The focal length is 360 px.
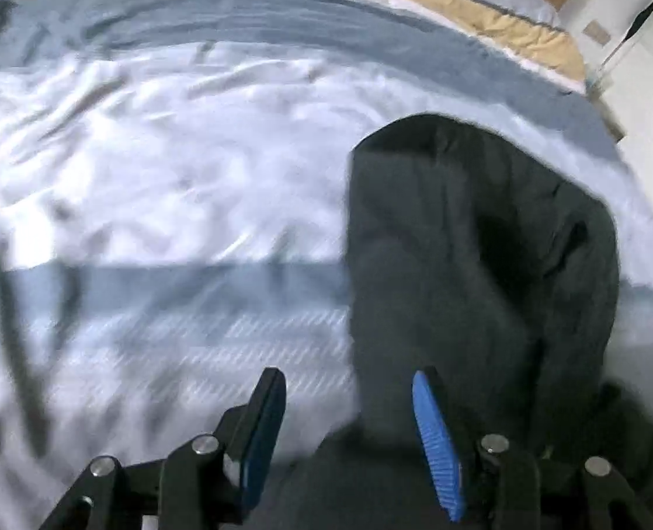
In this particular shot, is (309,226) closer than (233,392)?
No

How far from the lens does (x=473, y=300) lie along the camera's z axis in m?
0.211

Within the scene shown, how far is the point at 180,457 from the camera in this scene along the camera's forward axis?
66mm

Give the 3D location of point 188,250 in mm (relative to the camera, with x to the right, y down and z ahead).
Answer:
(-106, -12, 261)

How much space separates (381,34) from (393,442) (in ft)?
1.950

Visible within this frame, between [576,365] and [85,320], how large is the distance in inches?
14.90

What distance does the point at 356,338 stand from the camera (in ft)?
0.756

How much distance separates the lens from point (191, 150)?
0.301 m

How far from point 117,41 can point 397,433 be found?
1.780 ft

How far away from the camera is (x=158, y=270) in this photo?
24.7 cm

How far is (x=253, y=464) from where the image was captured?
0.233ft

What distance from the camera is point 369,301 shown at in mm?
227

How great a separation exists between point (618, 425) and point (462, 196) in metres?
0.269

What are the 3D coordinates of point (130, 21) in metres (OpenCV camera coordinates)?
(-0.295, -0.360, 0.376)

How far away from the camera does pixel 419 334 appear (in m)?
0.214

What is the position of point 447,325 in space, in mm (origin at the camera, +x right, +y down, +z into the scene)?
(75, 37, 212)

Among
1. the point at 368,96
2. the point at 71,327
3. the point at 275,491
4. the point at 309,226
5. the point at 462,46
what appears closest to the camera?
the point at 275,491

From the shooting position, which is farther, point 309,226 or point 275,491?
point 309,226

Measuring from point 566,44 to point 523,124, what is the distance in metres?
0.658

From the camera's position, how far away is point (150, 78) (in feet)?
1.085

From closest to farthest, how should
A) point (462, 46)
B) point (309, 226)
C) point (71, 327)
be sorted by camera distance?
1. point (71, 327)
2. point (309, 226)
3. point (462, 46)

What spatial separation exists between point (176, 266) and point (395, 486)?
212mm
